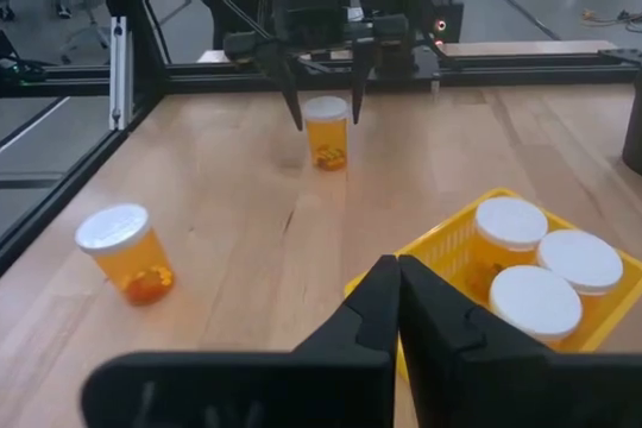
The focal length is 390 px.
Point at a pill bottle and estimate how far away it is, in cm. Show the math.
Location: (117, 238)
Endpoints: (97, 212), (168, 291)
Size in pixels = √((168 − 97)² + (291 − 212)²) = 106 px
True size ≈ 7.6 cm
Depth = focal length × true size ÷ size in pixels = 390 × 7.6 ÷ 106 = 28.0 cm
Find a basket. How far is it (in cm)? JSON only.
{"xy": [439, 247], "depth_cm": 26.8}
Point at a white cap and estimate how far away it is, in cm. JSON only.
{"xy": [534, 299], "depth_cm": 20.7}
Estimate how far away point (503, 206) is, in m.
0.264
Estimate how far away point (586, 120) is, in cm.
48.8
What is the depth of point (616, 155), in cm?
42.8
